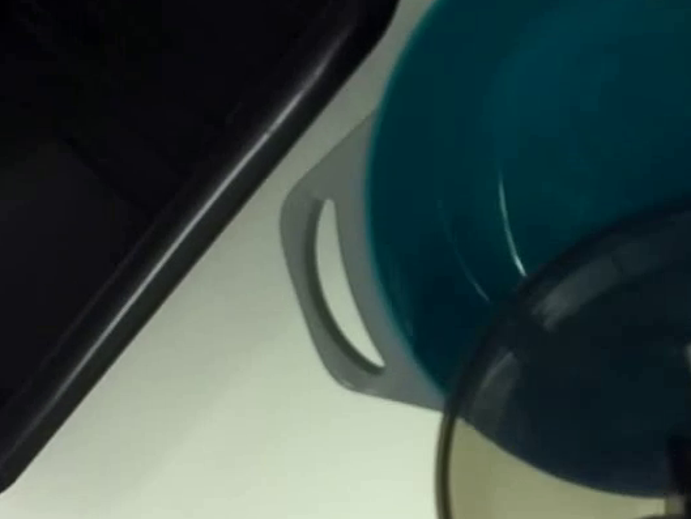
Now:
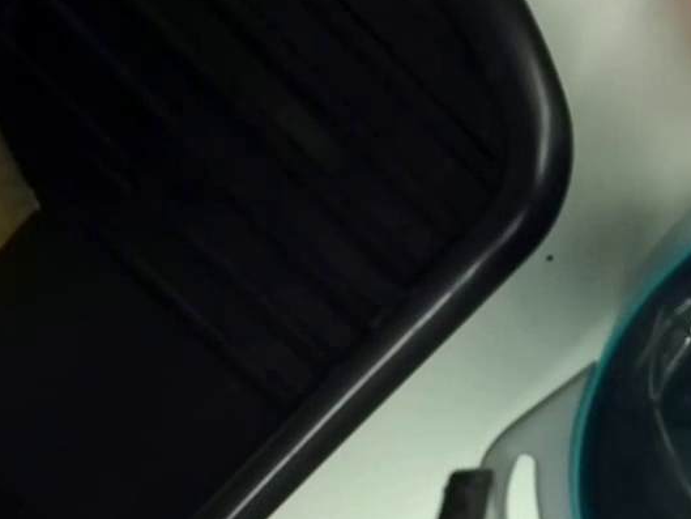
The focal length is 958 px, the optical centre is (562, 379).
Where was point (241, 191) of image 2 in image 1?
[113, 5]
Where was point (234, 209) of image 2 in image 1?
[108, 24]
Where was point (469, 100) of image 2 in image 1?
out of view
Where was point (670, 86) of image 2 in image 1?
out of view
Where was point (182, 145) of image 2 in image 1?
out of view
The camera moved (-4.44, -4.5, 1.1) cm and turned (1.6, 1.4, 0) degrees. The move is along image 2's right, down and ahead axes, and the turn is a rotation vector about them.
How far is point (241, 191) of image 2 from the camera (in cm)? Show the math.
Same point in image 1: (113, 5)
Lens distortion: small
Without the rotation = (113, 5) rotated by (-1.6, -1.4, 0) degrees = (89, 31)
Shift in y = 31 - 191 = -160 px
Pixels from centre = 31 - 379 = -348 px
Depth = (focal length * move down - pixels from centre * move ahead) / shift = (958 * (-4.5) - (-348) * 1.1) / (-160) = (-4311 - (-382.8)) / (-160) = -3928.2 / (-160) = 24.6 cm
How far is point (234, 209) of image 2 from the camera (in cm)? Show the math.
Same point in image 1: (108, 24)
Lens distortion: small
Without the rotation = (108, 24) rotated by (-1.6, -1.4, 0) degrees = (84, 50)
Shift in y = 50 - 209 = -159 px
Pixels from centre = 50 - 379 = -329 px
Depth = (focal length * move down - pixels from centre * move ahead) / shift = (958 * (-4.5) - (-329) * 1.1) / (-159) = (-4311 - (-361.9)) / (-159) = -3949.1 / (-159) = 24.8 cm
